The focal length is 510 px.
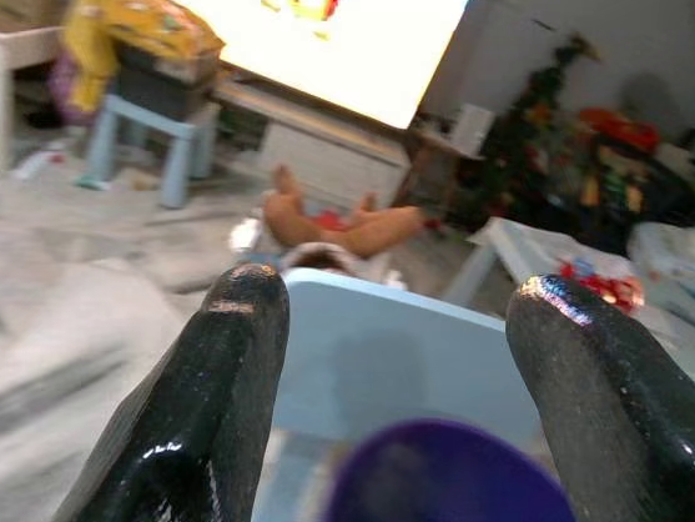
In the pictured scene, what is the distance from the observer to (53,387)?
0.99 m

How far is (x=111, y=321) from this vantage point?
1165 mm

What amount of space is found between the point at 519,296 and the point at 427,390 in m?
0.49

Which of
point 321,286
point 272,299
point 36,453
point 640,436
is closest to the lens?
point 640,436

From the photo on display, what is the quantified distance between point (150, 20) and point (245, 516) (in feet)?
4.73

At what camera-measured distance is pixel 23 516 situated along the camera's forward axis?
2.706 feet

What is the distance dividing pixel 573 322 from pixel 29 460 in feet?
3.40

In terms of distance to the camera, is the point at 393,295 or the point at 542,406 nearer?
the point at 542,406

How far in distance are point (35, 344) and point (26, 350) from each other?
2.1 cm

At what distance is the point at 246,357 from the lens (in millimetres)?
70

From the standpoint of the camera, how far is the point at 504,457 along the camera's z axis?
474 millimetres

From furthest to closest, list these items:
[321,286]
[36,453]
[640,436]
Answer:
1. [36,453]
2. [321,286]
3. [640,436]

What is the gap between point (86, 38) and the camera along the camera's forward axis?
51.25 inches

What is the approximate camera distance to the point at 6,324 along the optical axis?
1.06m

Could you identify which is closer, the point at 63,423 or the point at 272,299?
the point at 272,299

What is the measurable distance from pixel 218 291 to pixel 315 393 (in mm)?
482

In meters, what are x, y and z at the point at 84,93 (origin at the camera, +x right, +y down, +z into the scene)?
(-0.722, -0.462, 1.401)

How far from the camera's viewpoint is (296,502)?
608 millimetres

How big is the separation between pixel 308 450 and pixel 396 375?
13.3 cm

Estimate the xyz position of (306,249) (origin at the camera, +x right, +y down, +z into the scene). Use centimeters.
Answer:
(-8.0, -2.4, 99.8)

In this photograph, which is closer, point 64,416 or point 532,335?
point 532,335

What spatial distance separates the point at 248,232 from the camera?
110.5 centimetres

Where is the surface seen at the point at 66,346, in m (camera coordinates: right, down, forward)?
(-0.580, 0.176, 1.070)
